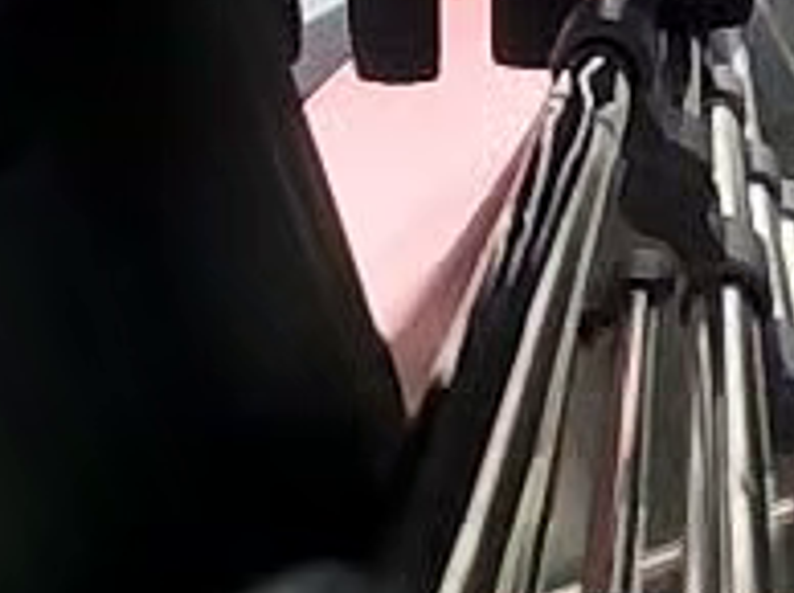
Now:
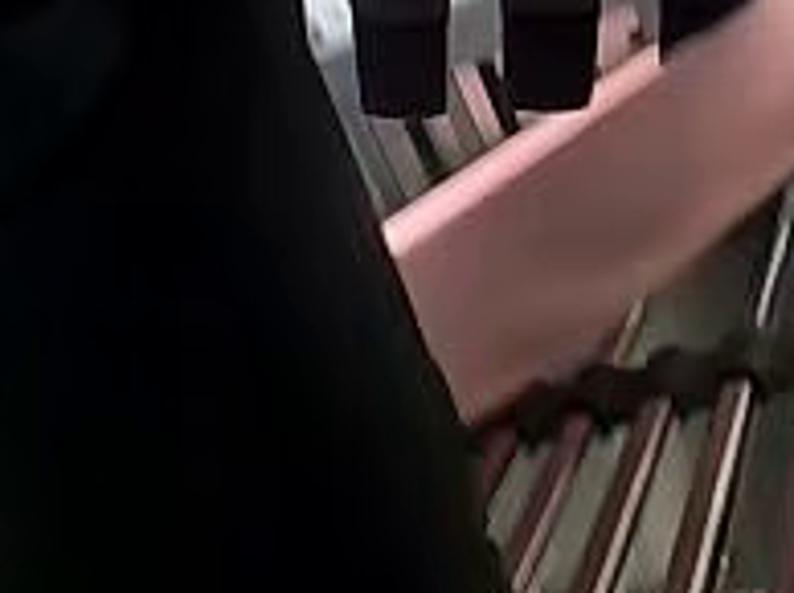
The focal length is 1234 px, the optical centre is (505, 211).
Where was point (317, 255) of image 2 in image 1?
on the gripper
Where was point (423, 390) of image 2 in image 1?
on the gripper
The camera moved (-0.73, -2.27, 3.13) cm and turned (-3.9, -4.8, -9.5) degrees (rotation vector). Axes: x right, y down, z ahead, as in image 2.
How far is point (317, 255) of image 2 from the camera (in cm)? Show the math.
Match in image 1: it moves with the camera, so can't triangulate
Depth by eye ~ 5.7 cm
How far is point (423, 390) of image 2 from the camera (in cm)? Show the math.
Match in image 1: it moves with the camera, so can't triangulate
Depth by eye ~ 6.5 cm
